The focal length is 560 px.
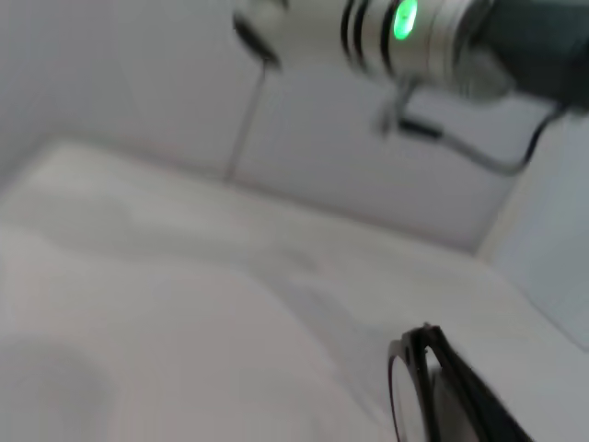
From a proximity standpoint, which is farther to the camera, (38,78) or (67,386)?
(38,78)

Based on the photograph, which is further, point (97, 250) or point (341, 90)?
point (341, 90)

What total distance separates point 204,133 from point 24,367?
14.33 inches

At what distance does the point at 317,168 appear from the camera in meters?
0.631

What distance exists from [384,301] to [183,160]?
260mm

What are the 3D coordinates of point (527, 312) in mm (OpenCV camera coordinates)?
(252, 100, 625)

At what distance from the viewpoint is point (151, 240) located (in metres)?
0.447

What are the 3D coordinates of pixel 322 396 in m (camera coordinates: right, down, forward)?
(0.013, 0.104, 0.335)

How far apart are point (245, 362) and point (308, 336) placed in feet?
0.234

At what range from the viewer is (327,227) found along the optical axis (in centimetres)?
64.4

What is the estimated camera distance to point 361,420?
32.7 cm

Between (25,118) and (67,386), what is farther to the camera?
(25,118)

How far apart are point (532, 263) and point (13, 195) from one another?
532mm

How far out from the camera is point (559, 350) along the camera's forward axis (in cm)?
55.7

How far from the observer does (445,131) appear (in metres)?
0.647

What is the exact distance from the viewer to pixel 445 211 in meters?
0.687

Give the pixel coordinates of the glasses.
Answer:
(414,378)

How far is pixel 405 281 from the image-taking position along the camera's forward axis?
579 millimetres
